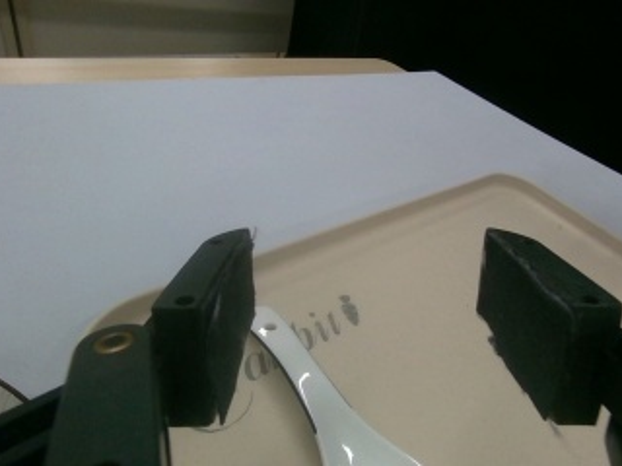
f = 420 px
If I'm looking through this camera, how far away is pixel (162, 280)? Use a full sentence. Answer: Pixel (162, 280) lies at roughly 8.2 in from the camera.
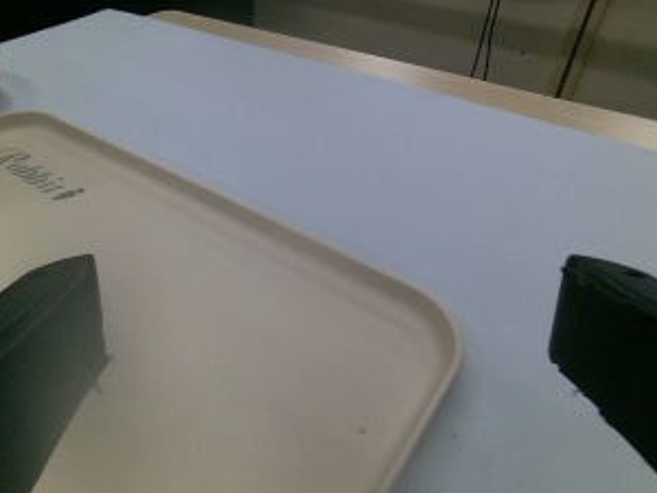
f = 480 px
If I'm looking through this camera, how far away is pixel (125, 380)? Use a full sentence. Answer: Pixel (125, 380) lies at roughly 7.6 in from the camera.
